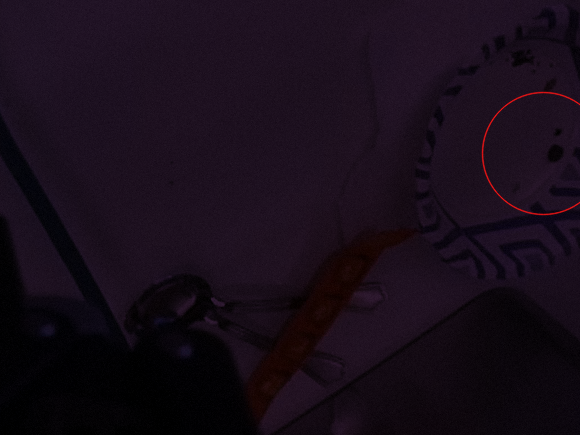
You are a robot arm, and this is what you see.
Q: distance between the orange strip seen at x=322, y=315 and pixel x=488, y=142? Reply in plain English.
Just about 11.7 centimeters.
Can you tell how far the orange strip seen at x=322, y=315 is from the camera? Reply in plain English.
Estimated at 42.5 centimeters.
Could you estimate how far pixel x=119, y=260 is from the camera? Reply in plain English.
Close to 40.2 centimeters.
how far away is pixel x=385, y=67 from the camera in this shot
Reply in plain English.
Depth: 37.7 centimeters.
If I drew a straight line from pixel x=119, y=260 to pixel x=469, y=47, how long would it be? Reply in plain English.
Just about 19.3 centimeters.
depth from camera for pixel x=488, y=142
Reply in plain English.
Roughly 40.1 centimeters.
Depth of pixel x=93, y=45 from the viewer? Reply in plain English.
35.2 centimeters or so.
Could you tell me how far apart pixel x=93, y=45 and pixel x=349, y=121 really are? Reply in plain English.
It's about 12.3 centimeters.
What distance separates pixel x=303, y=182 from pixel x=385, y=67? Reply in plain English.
About 6.6 centimeters.
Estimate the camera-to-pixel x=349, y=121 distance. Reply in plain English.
I'd estimate 38.6 centimeters.
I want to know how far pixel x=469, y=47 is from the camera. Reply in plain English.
37.8 centimeters from the camera.
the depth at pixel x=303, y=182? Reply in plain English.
I'd estimate 39.6 centimeters.
